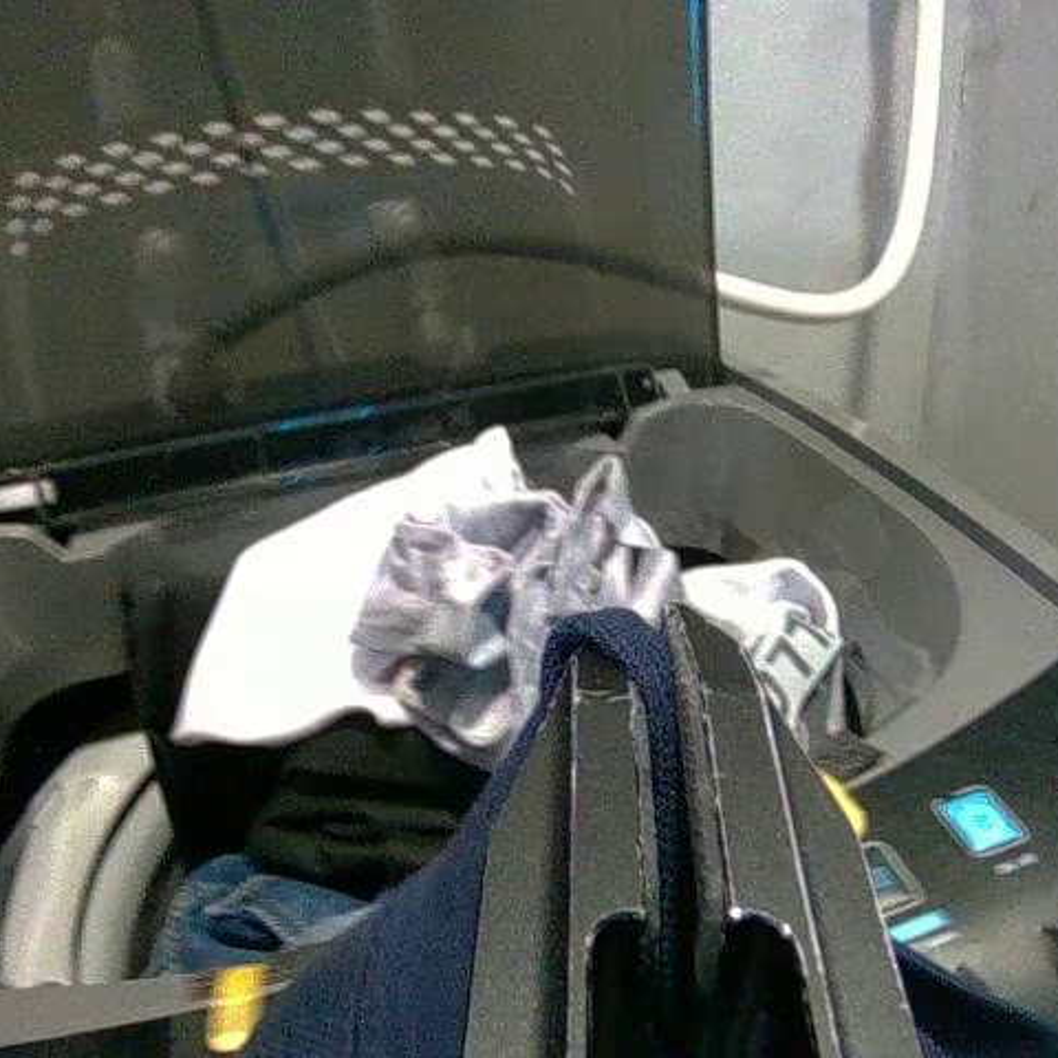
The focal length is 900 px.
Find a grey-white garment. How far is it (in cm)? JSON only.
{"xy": [470, 589], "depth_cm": 36.8}
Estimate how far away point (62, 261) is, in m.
0.45
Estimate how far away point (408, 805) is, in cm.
37.4
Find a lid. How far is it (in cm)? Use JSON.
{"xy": [122, 221], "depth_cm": 45.2}
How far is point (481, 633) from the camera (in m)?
0.36
